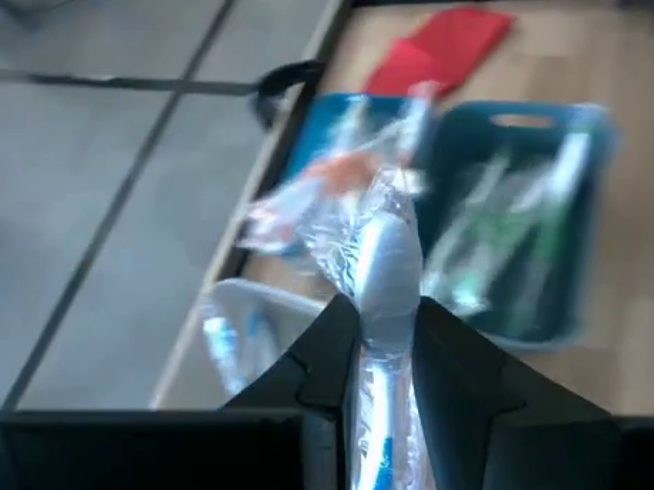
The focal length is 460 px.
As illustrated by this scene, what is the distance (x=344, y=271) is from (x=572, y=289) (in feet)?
1.12

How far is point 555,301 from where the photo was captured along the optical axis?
386 mm

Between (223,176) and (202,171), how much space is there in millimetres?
117

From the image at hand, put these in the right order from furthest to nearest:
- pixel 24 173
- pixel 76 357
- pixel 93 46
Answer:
1. pixel 93 46
2. pixel 24 173
3. pixel 76 357

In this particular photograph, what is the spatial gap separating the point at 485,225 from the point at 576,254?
0.298ft

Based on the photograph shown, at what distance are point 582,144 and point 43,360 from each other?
1896mm

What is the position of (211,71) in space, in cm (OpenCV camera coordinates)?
(-52.7, -79.1, 211.1)

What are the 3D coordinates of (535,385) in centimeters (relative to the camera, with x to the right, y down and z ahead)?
(3.0, 2.0, 6.4)

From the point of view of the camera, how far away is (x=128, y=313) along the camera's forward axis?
1.66 metres

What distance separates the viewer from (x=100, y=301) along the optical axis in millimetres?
1728

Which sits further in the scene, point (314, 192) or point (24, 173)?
point (24, 173)

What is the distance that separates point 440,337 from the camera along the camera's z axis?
0.268ft

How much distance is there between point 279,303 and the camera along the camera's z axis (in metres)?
0.41

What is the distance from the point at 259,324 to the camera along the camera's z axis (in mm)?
438

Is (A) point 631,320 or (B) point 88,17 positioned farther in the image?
(B) point 88,17

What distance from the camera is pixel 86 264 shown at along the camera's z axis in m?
1.84

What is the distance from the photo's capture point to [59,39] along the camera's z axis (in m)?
2.75

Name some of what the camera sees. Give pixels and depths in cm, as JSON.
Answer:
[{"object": "wrapped toothbrush", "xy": [373, 270], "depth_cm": 10.1}]
